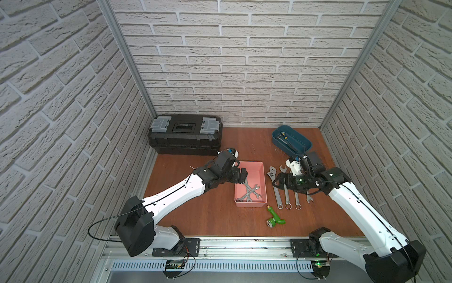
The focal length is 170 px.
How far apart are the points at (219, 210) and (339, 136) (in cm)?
86.9
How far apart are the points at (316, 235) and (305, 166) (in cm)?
28.3
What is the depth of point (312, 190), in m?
0.929
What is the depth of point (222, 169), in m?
0.608
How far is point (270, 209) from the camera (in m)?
0.846
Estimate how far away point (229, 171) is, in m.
0.642
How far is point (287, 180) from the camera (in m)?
0.665
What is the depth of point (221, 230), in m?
0.805
